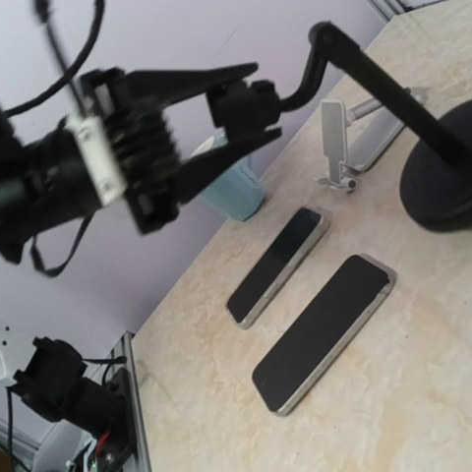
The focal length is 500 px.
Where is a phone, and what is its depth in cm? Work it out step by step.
Location: (309, 223)
Opposite edges: (234, 320), (321, 208)
Apparent size = √((321 − 234)² + (320 − 208)²) = 142 px
Physical size ≈ 15.2 cm
Depth = focal length × physical size ÷ apparent size = 500 × 15.2 ÷ 142 = 53.5 cm
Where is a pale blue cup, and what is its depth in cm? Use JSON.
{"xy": [235, 196], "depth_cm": 68.9}
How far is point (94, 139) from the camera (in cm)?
21.4
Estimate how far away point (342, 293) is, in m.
0.418
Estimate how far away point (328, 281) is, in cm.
44.4
